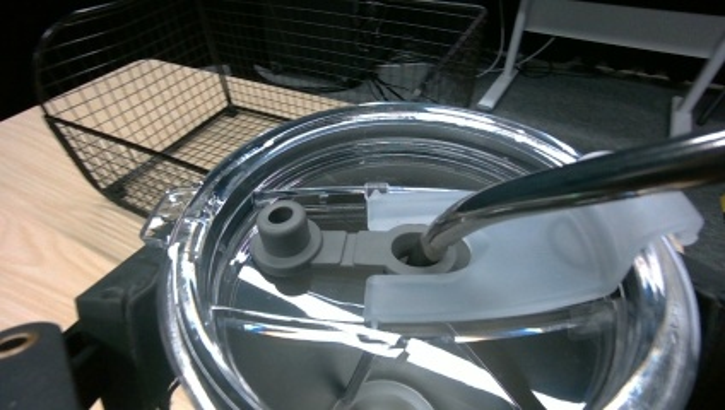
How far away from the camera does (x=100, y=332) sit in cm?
6.3

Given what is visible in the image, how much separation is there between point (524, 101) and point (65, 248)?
1.76 m

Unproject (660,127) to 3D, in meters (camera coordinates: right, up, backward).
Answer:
(1.223, 0.316, -1.507)

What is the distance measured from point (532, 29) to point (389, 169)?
6.225 ft

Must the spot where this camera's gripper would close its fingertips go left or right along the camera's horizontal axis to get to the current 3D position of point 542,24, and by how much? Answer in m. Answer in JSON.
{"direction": "right", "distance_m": 0.800}

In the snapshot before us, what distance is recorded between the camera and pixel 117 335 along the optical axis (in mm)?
62

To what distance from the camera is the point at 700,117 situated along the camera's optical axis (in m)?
1.56

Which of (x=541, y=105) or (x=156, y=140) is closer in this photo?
(x=156, y=140)

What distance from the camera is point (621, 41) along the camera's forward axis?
1561 mm

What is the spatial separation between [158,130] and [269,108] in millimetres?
144

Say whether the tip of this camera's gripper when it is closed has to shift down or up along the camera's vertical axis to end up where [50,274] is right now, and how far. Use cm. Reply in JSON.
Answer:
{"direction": "down", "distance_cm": 5.4}

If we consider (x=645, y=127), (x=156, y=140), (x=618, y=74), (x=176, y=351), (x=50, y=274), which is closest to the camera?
(x=176, y=351)

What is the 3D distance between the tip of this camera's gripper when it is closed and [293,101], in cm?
44.0

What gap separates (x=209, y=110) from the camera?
1.663 feet

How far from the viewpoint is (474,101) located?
1.69m

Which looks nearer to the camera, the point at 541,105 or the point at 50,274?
the point at 50,274

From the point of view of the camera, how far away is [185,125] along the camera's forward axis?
1.584ft

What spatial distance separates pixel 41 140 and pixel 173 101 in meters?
0.17

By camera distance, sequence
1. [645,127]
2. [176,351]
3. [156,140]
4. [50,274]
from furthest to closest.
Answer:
[645,127], [156,140], [50,274], [176,351]

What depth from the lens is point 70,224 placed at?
0.36 metres

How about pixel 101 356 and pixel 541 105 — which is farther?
pixel 541 105

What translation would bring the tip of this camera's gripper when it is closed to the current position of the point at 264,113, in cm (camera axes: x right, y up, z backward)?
(-13.8, 12.7, -38.0)

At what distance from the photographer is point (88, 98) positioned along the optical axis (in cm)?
55.4

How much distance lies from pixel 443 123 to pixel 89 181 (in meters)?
0.39

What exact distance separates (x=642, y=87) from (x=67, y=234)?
220.2 centimetres

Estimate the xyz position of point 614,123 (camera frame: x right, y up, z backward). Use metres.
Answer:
(1.054, 0.337, -1.538)

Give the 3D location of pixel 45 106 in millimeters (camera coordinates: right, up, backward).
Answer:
(-273, 84, -318)
